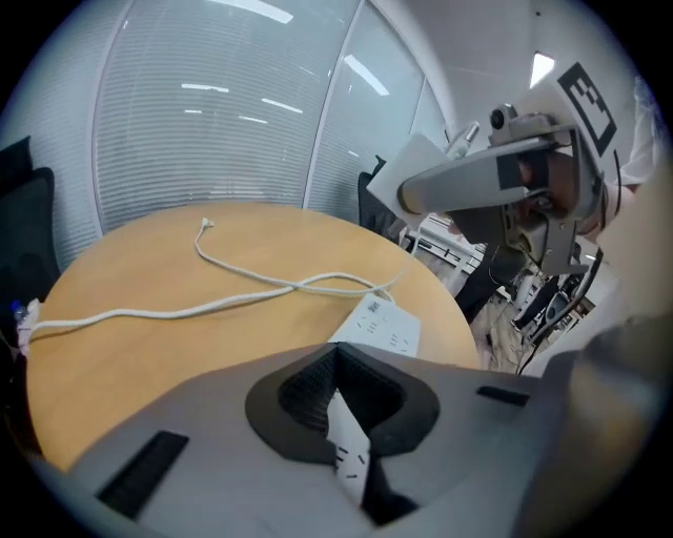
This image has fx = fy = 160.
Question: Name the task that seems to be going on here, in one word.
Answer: Grasping

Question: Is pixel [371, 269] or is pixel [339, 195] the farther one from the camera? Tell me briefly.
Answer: The more distant is pixel [339, 195].

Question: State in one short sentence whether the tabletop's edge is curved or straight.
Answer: The tabletop's edge is curved.

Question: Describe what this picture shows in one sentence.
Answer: A fisheye view from a gripper shows a white power strip and its cord on a light wooden table, with another gripper device at the right and glass panels with blinds behind.

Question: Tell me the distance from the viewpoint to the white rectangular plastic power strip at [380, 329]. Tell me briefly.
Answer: 17.5 cm, roughly.

